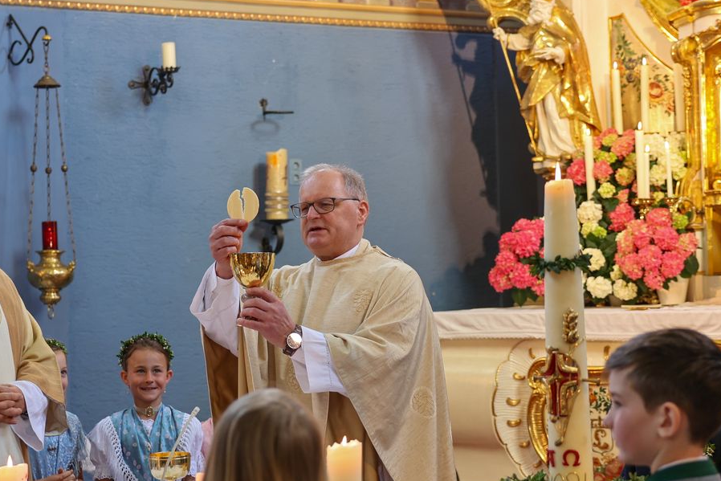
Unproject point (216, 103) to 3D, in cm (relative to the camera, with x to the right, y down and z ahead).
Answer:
(-83, -79, 736)

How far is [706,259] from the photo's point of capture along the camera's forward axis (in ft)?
22.0

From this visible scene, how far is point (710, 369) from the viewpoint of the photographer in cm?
207

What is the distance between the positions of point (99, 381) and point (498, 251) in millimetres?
2730

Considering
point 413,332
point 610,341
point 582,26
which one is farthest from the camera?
point 582,26

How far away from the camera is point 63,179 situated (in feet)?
22.7

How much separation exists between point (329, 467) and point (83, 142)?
478 cm

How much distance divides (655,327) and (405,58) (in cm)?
267

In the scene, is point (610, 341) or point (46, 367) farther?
point (610, 341)

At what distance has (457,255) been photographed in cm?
803

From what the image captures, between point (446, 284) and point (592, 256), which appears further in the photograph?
point (446, 284)

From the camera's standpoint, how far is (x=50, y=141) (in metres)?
6.92

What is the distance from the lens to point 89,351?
689 cm

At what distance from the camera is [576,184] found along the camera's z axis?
6.83 meters

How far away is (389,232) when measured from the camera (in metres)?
7.81

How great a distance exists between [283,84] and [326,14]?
1.70ft

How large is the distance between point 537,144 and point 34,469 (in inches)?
143

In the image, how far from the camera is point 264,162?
7.47 metres

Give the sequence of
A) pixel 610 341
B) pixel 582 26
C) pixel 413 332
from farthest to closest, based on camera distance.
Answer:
pixel 582 26
pixel 610 341
pixel 413 332

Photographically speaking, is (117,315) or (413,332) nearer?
(413,332)

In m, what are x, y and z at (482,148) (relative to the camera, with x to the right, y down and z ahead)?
(0.77, -0.58, 8.14)

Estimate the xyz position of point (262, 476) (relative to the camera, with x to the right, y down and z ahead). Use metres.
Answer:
(-0.13, 0.32, 1.73)

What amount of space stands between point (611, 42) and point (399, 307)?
3.97 m
